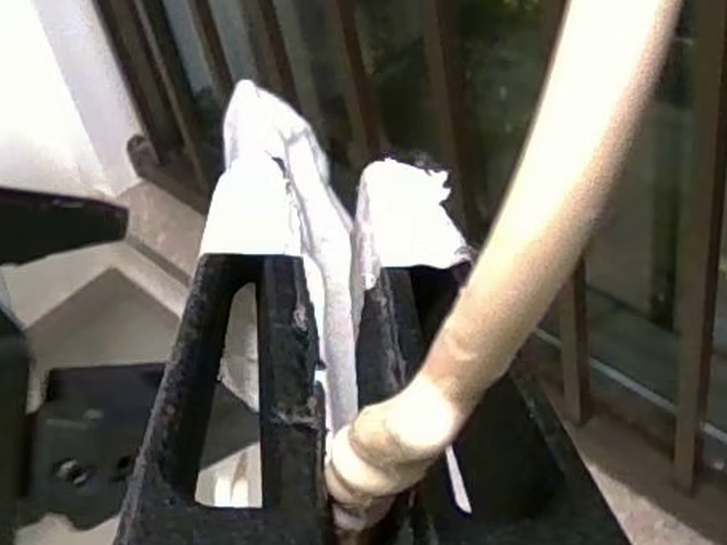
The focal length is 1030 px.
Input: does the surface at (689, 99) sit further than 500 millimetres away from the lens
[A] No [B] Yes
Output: B
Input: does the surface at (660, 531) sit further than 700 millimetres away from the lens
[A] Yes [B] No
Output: A
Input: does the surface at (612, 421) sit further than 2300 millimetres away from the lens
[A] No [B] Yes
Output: A
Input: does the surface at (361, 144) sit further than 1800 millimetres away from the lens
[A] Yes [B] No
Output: B
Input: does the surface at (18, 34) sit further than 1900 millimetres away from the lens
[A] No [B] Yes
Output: A
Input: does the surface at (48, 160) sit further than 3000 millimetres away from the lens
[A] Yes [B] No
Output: B
